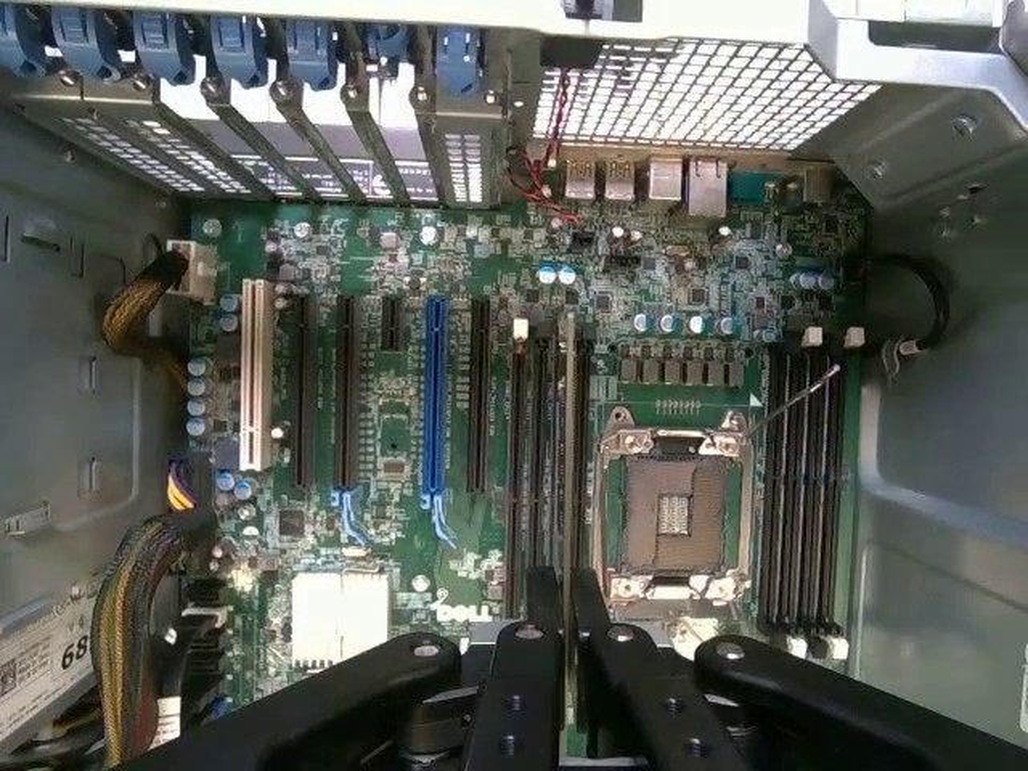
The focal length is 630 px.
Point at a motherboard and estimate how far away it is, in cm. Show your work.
Location: (444, 400)
Edge pixels: (190, 455), (855, 417)
Size in pixels = sqrt((855 - 190)^2 + (455 - 417)^2) = 666 px
Physical size ≈ 31.8 cm
Depth = focal length * physical size / size in pixels = 630 * 31.8 / 666 = 30.1 cm
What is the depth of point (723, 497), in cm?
30.7
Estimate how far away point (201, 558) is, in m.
0.289
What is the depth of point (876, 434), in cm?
30.3
